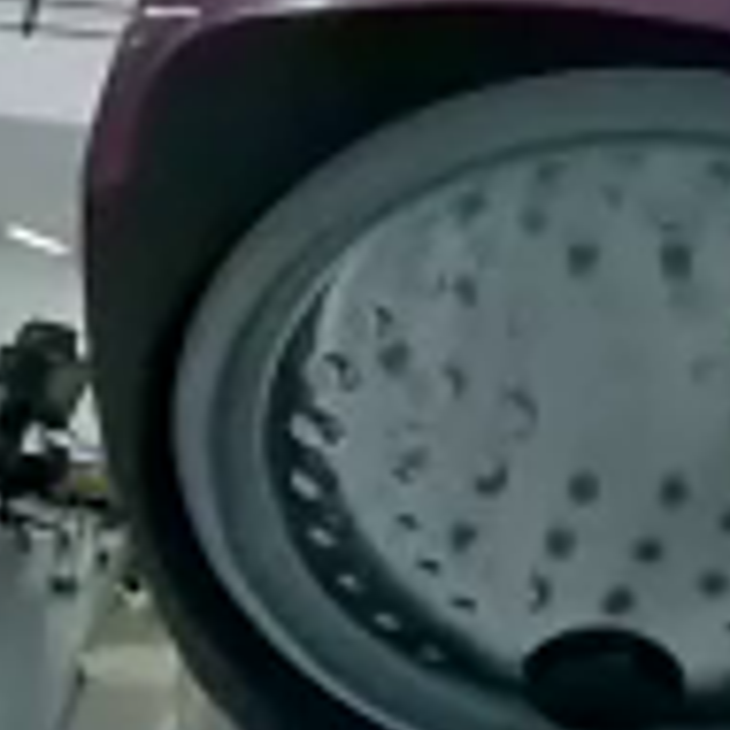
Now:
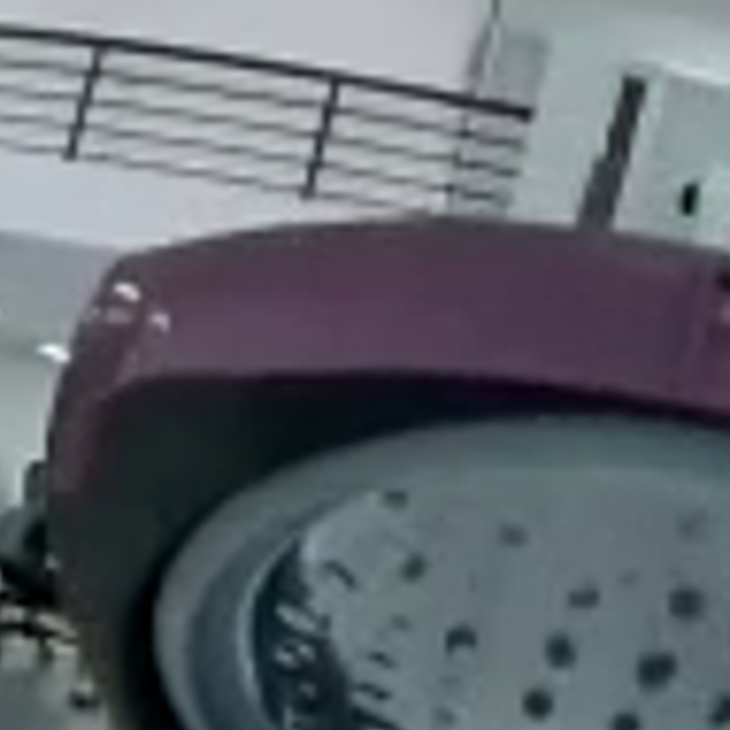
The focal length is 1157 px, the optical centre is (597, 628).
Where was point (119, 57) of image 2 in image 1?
out of view
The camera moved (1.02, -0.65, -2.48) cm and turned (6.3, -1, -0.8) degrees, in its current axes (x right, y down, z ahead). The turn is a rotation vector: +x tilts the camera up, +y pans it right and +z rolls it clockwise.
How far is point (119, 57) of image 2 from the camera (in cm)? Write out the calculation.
Match in image 1: out of view, so can't triangulate
Depth by eye ≈ 621.6 cm
